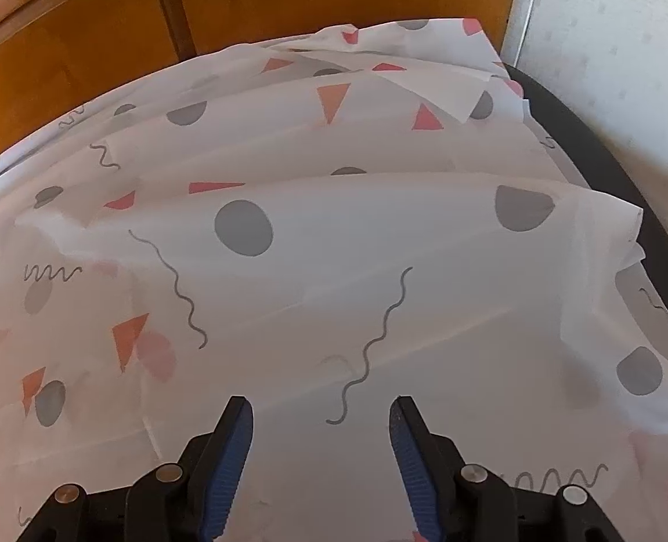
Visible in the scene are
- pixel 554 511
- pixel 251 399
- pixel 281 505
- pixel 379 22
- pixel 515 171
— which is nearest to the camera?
pixel 554 511

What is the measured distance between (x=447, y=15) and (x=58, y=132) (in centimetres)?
43.6

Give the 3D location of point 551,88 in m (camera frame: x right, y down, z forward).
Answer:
(0.262, -0.228, 0.333)

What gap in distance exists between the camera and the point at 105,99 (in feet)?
0.895

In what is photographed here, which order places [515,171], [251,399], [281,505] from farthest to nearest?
[515,171]
[251,399]
[281,505]

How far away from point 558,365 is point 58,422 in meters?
0.281

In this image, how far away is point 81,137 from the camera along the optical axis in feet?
0.836

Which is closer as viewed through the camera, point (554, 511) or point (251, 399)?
point (554, 511)

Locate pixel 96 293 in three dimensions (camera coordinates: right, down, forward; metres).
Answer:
(-0.149, 0.011, 0.189)

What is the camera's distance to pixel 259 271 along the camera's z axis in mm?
182

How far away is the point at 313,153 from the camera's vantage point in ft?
0.761

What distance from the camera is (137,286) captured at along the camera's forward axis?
19.0 centimetres

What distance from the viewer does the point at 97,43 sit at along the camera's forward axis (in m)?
0.231

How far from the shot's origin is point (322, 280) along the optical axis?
0.178 meters

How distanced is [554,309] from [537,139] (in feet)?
0.552

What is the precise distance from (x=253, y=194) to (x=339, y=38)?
0.208 m

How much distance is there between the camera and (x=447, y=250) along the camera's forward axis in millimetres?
162

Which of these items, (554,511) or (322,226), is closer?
(554,511)

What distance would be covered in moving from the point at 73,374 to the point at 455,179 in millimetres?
231

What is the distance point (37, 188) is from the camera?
8.20 inches

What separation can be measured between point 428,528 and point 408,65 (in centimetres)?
29.3

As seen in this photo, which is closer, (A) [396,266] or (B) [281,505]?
(B) [281,505]

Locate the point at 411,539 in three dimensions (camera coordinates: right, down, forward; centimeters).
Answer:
(3.6, 11.5, 12.1)
